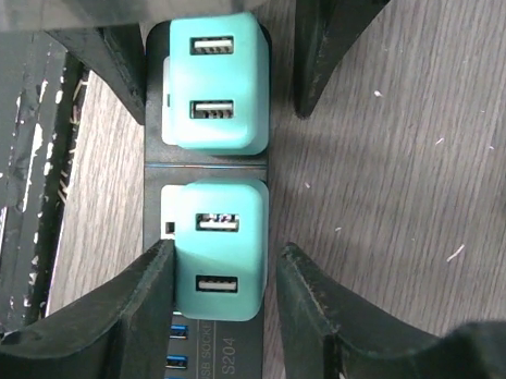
<question>How long is the teal plug near (220,221) in reality?
A. 1.0 in B. 1.6 in</question>
<answer>B</answer>
<question>Measure how far the teal plug near (220,221) and the black power strip near (213,368) are from each other.
A. 2.9 in B. 6.1 in</question>
<answer>A</answer>
<question>Let's figure out how wide the teal plug near (220,221) is.
A. 0.2 in B. 0.5 in C. 2.2 in D. 1.0 in</question>
<answer>D</answer>
<question>From the camera's point of view, is the teal plug near (220,221) or the black power strip farther away?
A. the teal plug B. the black power strip</question>
<answer>B</answer>
